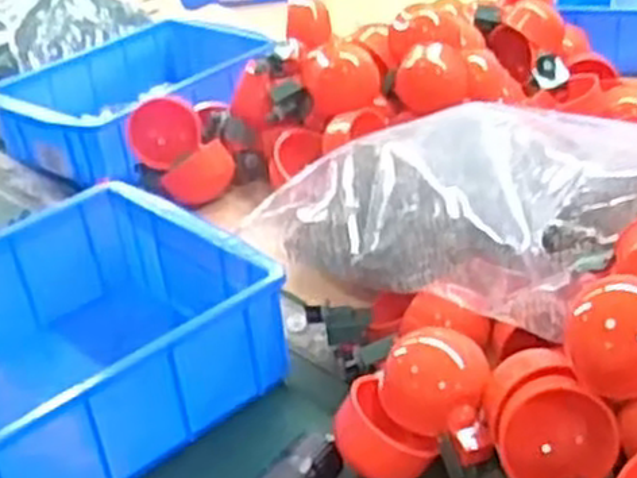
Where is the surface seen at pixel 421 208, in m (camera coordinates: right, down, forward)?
(0.070, -0.020, 0.669)

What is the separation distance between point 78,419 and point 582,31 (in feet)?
2.231

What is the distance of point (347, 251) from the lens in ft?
2.223

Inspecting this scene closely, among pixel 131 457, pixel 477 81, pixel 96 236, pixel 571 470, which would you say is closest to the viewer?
pixel 571 470

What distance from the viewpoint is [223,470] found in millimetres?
683

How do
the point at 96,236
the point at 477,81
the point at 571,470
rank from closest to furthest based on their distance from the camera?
the point at 571,470
the point at 96,236
the point at 477,81

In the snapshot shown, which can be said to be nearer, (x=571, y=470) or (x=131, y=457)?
(x=571, y=470)

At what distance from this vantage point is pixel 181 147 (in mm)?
919

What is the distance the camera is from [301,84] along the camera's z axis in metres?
0.896

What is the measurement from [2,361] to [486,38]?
0.539 meters

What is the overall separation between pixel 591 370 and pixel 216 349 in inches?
9.21

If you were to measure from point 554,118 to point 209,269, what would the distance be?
27.1cm

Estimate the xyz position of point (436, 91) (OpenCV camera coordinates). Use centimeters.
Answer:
(10.3, -12.8, 86.5)

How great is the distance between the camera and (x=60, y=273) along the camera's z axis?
30.19 inches

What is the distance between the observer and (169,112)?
0.913m

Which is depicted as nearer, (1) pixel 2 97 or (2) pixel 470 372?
(2) pixel 470 372

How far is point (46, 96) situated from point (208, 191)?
10.03 inches

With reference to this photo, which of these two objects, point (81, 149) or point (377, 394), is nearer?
point (377, 394)

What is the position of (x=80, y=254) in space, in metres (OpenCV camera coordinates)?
(-0.173, 0.011, 0.774)

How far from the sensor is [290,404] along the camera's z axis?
0.697 metres

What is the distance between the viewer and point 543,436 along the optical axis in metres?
0.543

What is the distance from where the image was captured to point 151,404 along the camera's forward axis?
0.615m

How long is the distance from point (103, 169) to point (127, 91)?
0.210 metres
